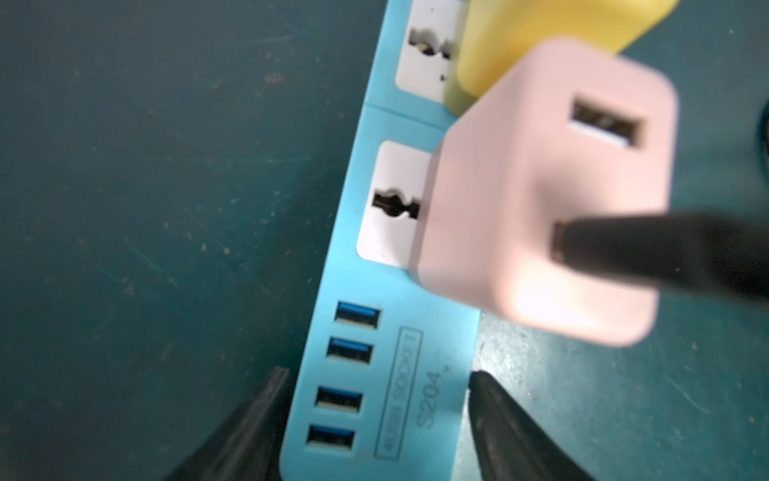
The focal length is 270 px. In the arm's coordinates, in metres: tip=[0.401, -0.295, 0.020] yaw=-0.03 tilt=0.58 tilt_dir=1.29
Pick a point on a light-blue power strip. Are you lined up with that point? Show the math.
Light-blue power strip: at (375, 418)
Where the gripper would land: (381, 387)
Offset right in the image ≈ -0.005 m
Offset up in the image ≈ 0.001 m
Image right, in the arm's axes = (cos(yaw), sin(yaw)) = (cos(-0.03), sin(-0.03)) = (1.000, -0.030)
Image up, in the arm's axes = (-sin(yaw), cos(yaw)) = (0.030, 1.000)
Move = offset right × image right + offset up × image up = -0.005 × (1.000, -0.030) + 0.001 × (0.030, 1.000) = (-0.005, 0.001) m
Target = tip + move = (0.401, -0.295) + (-0.005, 0.001) = (0.396, -0.294) m
Distance to move = √((-0.005)² + 0.001²) = 0.005 m
Lined up (within 0.02 m)? 0.005 < 0.02, so yes
